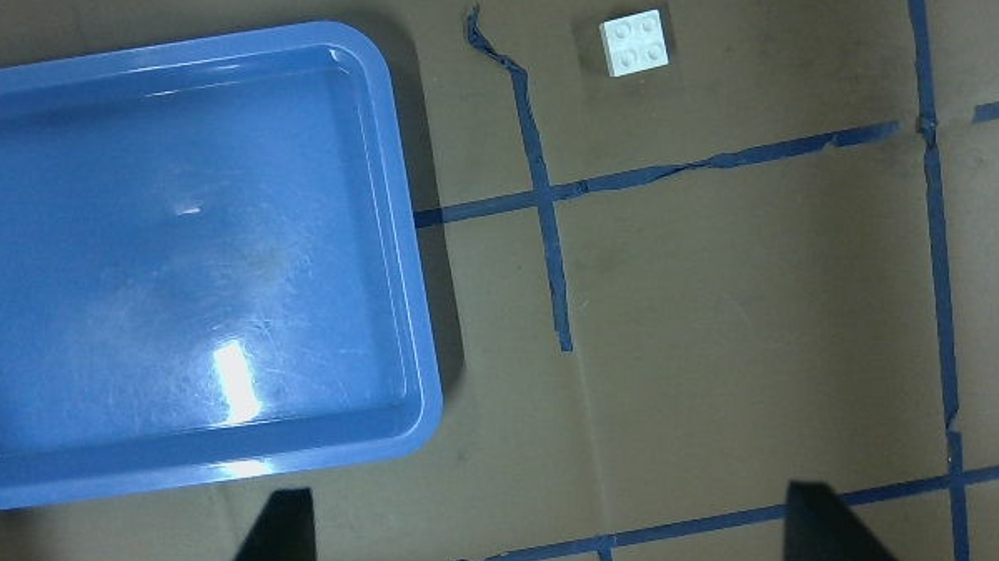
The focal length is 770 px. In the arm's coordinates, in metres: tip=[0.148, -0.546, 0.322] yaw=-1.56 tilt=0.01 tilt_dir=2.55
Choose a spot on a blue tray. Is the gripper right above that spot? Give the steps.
Blue tray: at (190, 297)
Where the gripper would land: (510, 254)
Error right in the picture ≈ -0.202 m
Error up in the picture ≈ -0.023 m
Picture right, in the arm's axes = (cos(yaw), sin(yaw)) = (cos(-1.56), sin(-1.56)) = (0.011, -1.000)
Picture up, in the arm's axes = (-sin(yaw), cos(yaw)) = (1.000, 0.011)
Move = error right * picture right + error up * picture up = -0.202 * (0.011, -1.000) + (-0.023) * (1.000, 0.011) = (-0.025, 0.202) m
New position = tip + move = (0.148, -0.546) + (-0.025, 0.202) = (0.123, -0.344) m
Distance to move = sqrt((-0.025)^2 + 0.202^2) = 0.204 m
Lined up (within 0.02 m)? 0.204 >= 0.02, so no
